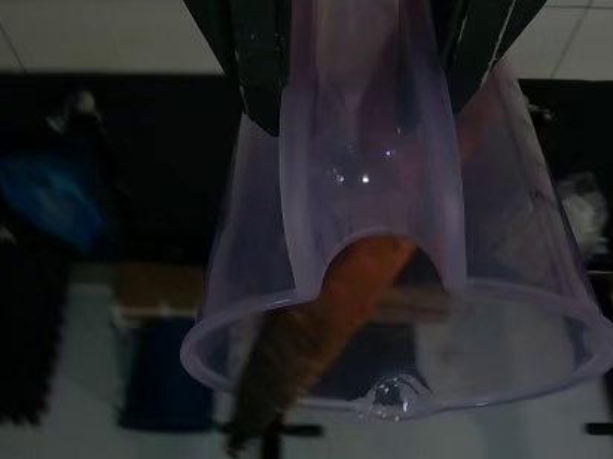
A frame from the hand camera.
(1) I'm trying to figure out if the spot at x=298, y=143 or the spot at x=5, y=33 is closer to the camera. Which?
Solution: The spot at x=298, y=143.
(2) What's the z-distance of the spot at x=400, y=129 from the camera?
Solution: 8.4 cm.
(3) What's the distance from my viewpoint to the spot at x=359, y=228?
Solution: 8.4 cm.
